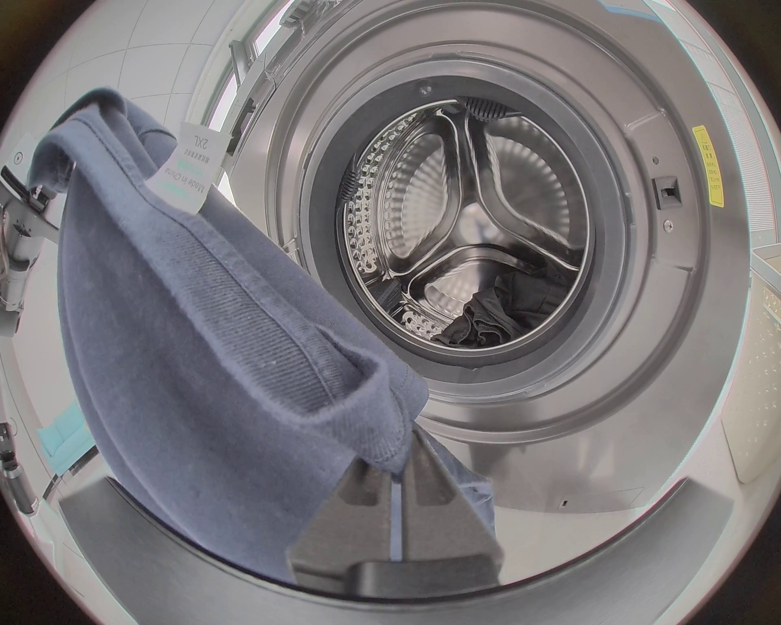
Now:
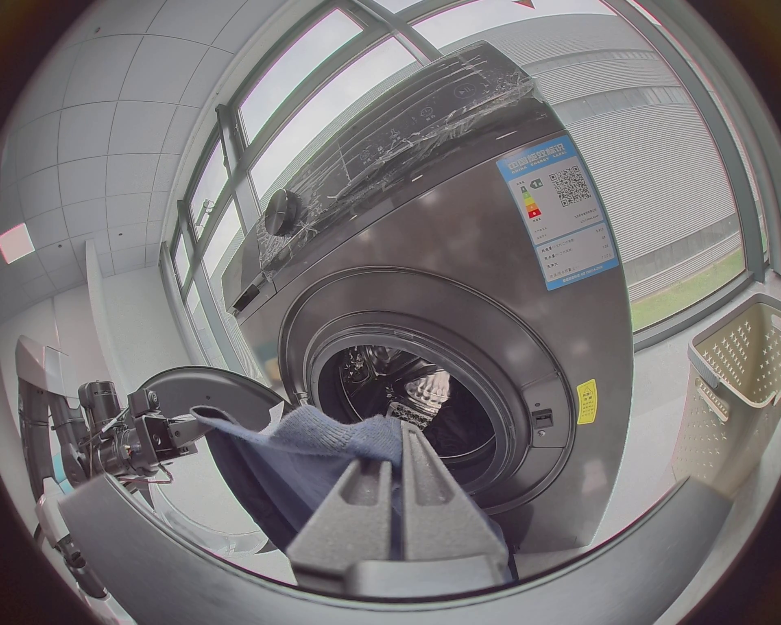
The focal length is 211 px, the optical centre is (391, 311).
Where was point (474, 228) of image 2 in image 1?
out of view
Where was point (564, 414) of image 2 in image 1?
[689, 186]
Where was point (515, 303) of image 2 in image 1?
out of view
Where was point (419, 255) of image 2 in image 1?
out of view
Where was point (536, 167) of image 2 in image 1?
out of view
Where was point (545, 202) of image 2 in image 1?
out of view
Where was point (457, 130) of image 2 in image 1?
out of view
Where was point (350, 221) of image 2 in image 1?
out of view
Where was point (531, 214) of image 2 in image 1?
out of view
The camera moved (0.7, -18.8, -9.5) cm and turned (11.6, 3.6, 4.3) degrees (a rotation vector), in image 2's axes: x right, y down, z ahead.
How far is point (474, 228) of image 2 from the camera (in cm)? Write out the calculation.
Match in image 1: out of view, so can't triangulate
Depth by eye ~ 15.6 cm
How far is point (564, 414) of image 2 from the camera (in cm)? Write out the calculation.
Match in image 1: (689, 186)
Lens distortion: too large to triangulate
Depth by eye ~ 16.3 cm
